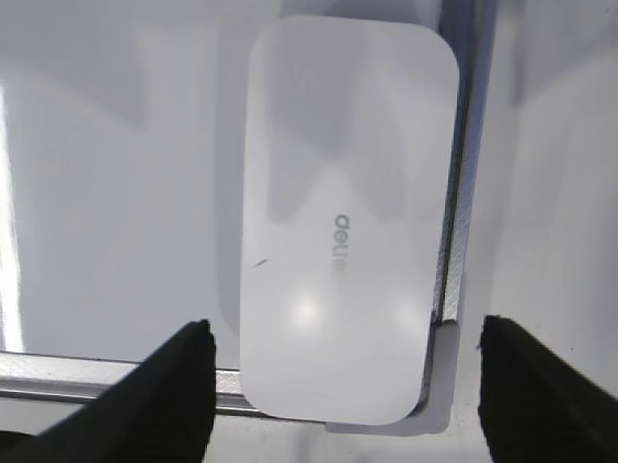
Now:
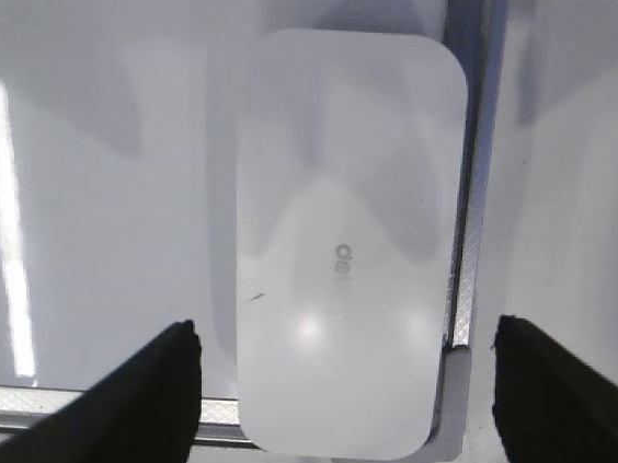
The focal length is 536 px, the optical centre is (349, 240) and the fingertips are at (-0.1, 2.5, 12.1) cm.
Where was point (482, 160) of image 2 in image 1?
[472, 144]
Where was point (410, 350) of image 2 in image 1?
[400, 327]
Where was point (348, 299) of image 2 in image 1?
[345, 275]
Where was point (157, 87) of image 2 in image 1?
[168, 66]
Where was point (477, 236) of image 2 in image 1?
[466, 217]
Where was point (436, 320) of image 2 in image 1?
[426, 296]
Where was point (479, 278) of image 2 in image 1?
[468, 259]
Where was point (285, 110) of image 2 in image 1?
[291, 89]
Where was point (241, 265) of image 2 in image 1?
[247, 233]
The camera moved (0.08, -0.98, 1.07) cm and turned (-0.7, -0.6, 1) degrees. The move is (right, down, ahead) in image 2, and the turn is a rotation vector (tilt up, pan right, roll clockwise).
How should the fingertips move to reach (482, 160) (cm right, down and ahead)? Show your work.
Match in image 1: (472, 144)
Lens distortion: small
Without the rotation = (472, 144) rotated by (0.7, 0.6, -1) degrees = (476, 135)
Shift in y = 135 − 160 = -25 px
Pixels from centre = 135 − 240 = -105 px
Depth = (focal length × move down − pixels from centre × move ahead) ÷ shift = (536 × (-0.98) − (-105) × 1.07) ÷ (-25) = (-525.28 − (-112.35)) ÷ (-25) = -412.93 ÷ (-25) = 16.5 cm
Right of the camera = (x − centre x) × depth ÷ focal length = (482 − 349) × 16.5 ÷ 536 = 4.1 cm
Down from the camera = (y − centre y) × depth ÷ focal length = (160 − 240) × 16.5 ÷ 536 = -2.5 cm
From the fingertips = (right, down, depth) − fingertips = (4.1, -2.5, 16.5) − (-0.1, 2.5, 12.1) = (4.2, -5.0, 4.4) cm
Would the fingertips close on that exact spot? no
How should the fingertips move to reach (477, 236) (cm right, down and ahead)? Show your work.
Match in image 1: (466, 217)
Lens distortion: small
Without the rotation = (466, 217) rotated by (0.7, 0.6, -1) degrees = (471, 208)
Shift in y = 208 − 236 = -28 px
Pixels from centre = 208 − 240 = -32 px
Depth = (focal length × move down − pixels from centre × move ahead) ÷ shift = (536 × (-0.98) − (-32) × 1.07) ÷ (-28) = (-525.28 − (-34.24)) ÷ (-28) = -491.04 ÷ (-28) = 17.5 cm
Right of the camera = (x − centre x) × depth ÷ focal length = (477 − 349) × 17.5 ÷ 536 = 4.2 cm
Down from the camera = (y − centre y) × depth ÷ focal length = (236 − 240) × 17.5 ÷ 536 = -0.1 cm
From the fingertips = (right, down, depth) − fingertips = (4.2, -0.1, 17.5) − (-0.1, 2.5, 12.1) = (4.3, -2.6, 5.4) cm
Would the fingertips close on that exact spot? no
